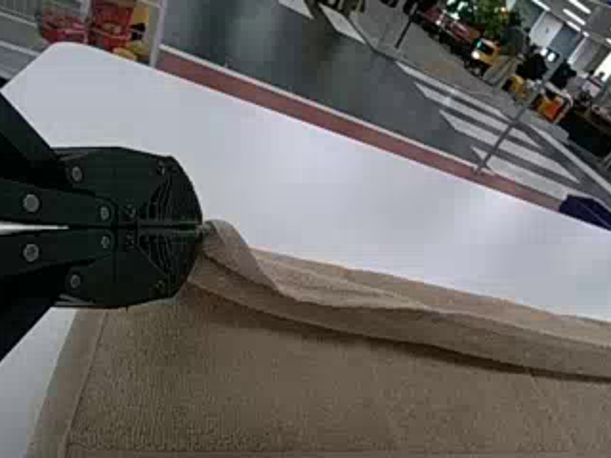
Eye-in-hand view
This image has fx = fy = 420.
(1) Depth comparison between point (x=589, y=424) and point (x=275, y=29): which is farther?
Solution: point (x=275, y=29)
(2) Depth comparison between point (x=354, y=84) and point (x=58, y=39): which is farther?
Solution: point (x=354, y=84)
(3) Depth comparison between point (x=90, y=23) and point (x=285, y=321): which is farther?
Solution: point (x=90, y=23)
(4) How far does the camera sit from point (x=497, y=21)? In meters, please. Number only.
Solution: 7.23
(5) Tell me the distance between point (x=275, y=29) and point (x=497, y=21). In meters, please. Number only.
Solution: 4.90
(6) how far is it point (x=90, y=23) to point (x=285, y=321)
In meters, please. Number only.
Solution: 1.48
